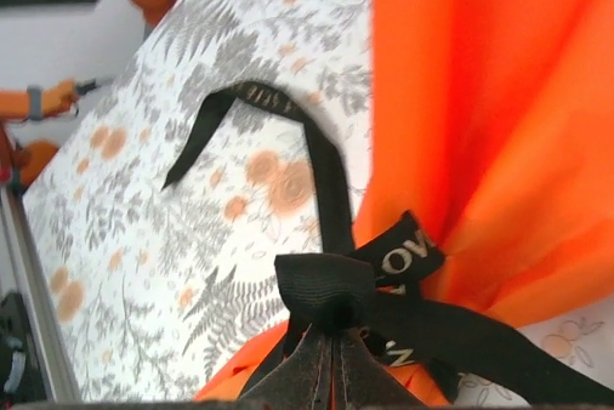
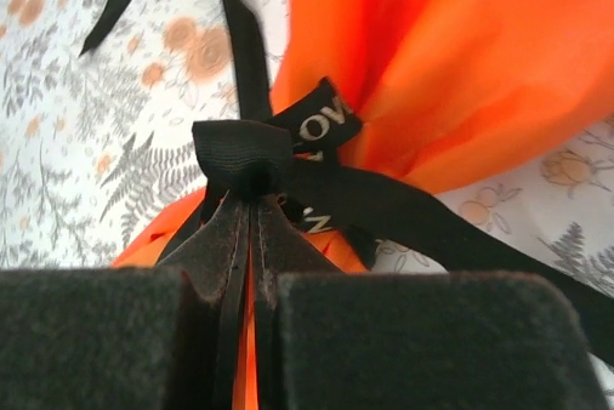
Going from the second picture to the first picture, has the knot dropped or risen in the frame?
Dropped.
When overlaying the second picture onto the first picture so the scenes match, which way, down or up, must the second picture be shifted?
Down.
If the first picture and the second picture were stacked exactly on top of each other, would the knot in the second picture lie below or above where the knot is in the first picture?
Above.
